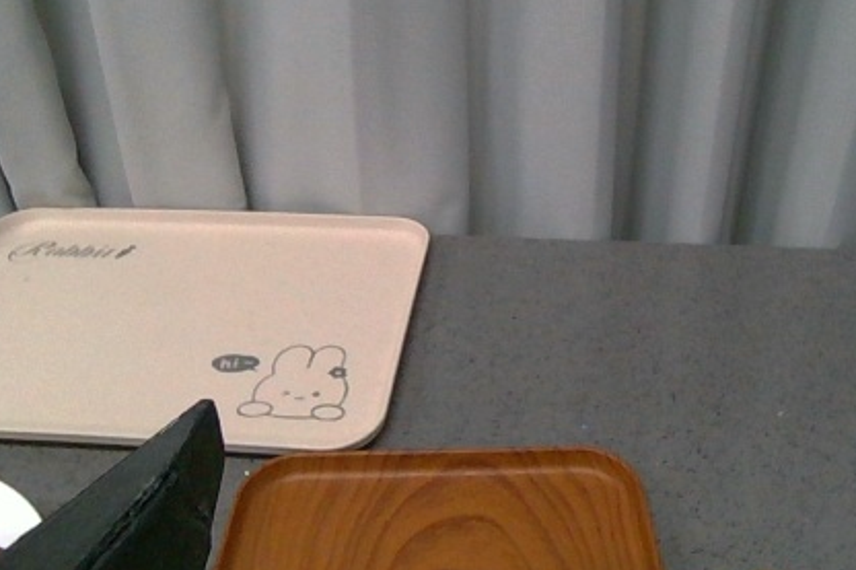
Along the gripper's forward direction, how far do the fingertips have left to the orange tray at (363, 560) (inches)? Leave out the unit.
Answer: 7.9
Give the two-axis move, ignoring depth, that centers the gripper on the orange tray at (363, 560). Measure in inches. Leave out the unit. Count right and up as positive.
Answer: -2.6, -11.0
